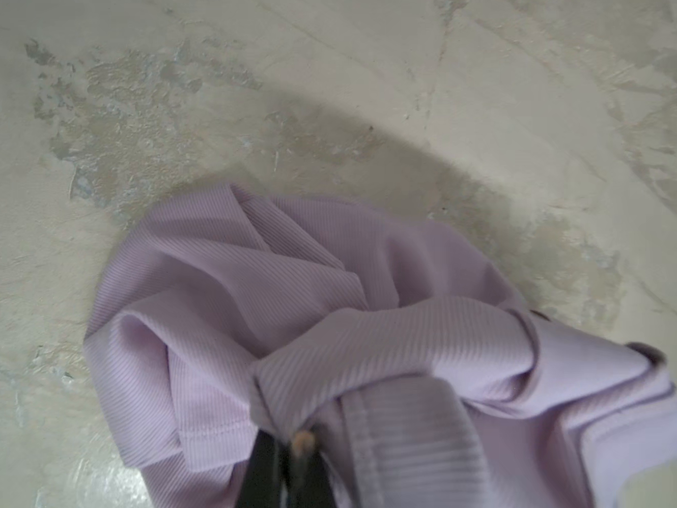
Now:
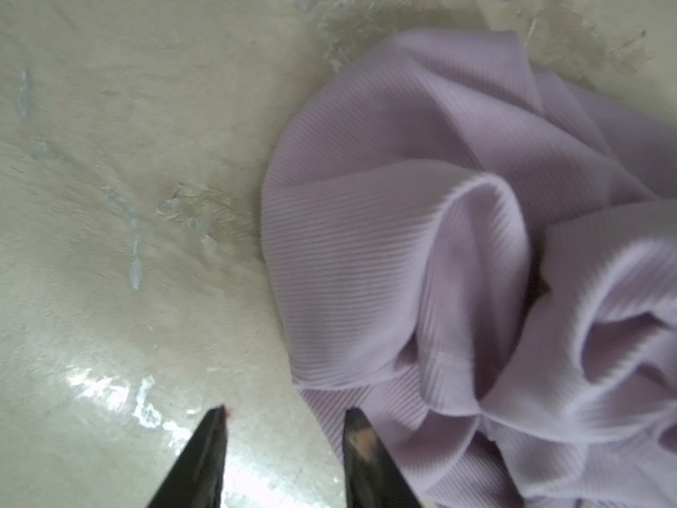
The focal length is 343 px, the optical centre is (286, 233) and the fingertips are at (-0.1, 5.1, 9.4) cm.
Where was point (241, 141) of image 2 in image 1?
[76, 305]
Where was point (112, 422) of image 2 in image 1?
out of view
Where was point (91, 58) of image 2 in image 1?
out of view
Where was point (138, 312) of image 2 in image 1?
[26, 443]
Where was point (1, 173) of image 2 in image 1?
out of view
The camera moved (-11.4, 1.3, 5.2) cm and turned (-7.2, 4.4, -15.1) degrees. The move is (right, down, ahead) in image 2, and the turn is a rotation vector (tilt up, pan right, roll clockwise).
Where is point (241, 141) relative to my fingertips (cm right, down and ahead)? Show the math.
Match in image 1: (76, 305)
Lens distortion: small
With the camera's turn undone = (76, 305) rotated by (7.2, -4.4, 15.1) degrees = (34, 201)
Disparity in x = 34 - 241 = -207 px
Pixels from centre = 34 - 286 = -252 px
Depth = (focal length · move right - pixels from centre · move ahead) / disparity = (343 · (-11.4) - (-252) · 5.2) / (-207) = (-3910.2 - (-1310.4)) / (-207) = -2599.8 / (-207) = 12.6 cm
Right of the camera ≈ -1.7 cm
Down from the camera ≈ -3.2 cm
From the fingertips = (right, down, depth) - fingertips = (-1.7, -3.2, 12.6) - (-0.1, 5.1, 9.4) = (-1.6, -8.3, 3.2) cm
If I closed now, would that point be between the fingertips? no
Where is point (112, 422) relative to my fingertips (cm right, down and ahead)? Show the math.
Match in image 1: out of view, so can't triangulate
Depth ≈ 12.5 cm
Right of the camera ≈ -6.3 cm
Down from the camera ≈ 6.5 cm
From the fingertips = (right, down, depth) - fingertips = (-6.3, 6.5, 12.5) - (-0.1, 5.1, 9.4) = (-6.2, 1.4, 3.1) cm
If I closed now, would that point be between the fingertips? no
